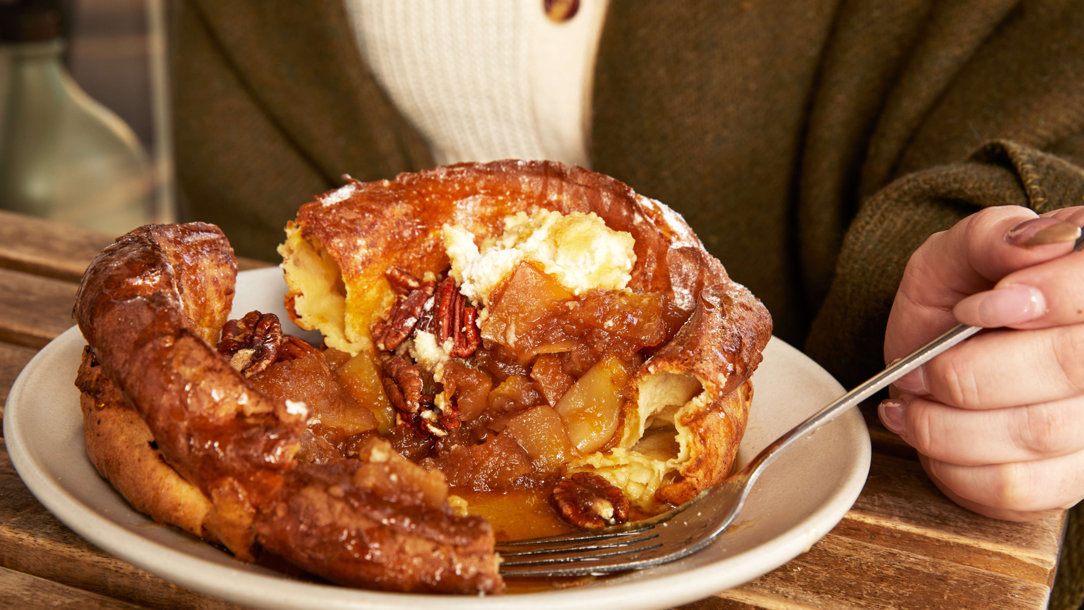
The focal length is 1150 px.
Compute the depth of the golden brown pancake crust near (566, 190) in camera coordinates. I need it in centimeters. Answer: 34.6cm
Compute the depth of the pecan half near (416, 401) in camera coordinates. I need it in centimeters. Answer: 31.5cm
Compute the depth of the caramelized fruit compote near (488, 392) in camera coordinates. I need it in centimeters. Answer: 31.7cm
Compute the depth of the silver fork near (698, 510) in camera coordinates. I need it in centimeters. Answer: 28.1cm
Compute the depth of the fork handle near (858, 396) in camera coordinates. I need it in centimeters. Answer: 28.8cm
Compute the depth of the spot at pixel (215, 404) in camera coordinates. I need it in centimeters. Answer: 25.0cm
